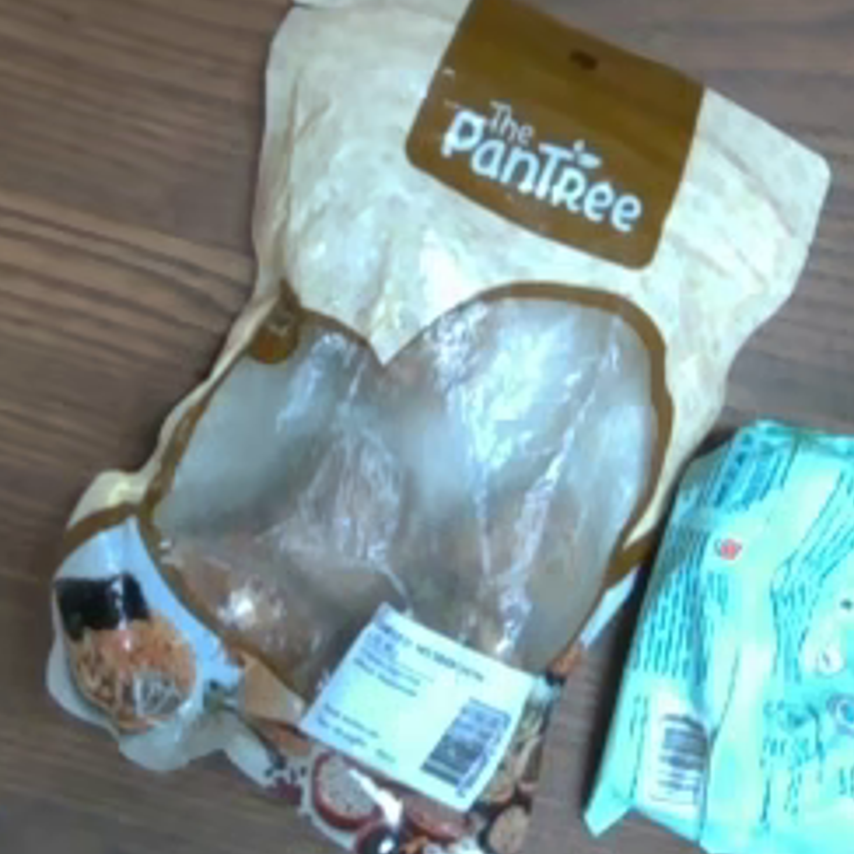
1. What would you say the width of the beige snack pouch is in millimeters?
Close to 121 millimeters.
2. If you measured the beige snack pouch with a tape, what would you get along its longest side in millimeters?
Maybe 211 millimeters.
